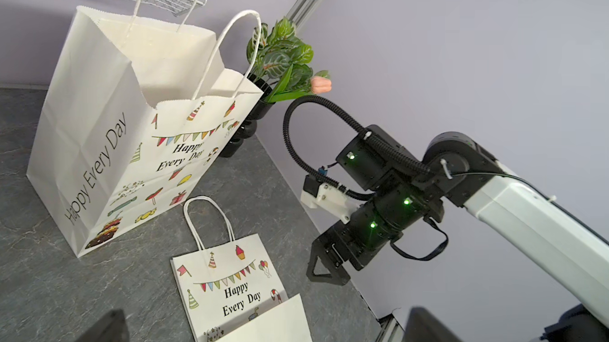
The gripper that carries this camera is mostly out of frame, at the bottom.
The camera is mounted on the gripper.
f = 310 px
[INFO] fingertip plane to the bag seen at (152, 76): 15 inches
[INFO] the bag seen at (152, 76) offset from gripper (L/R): left by 6 inches
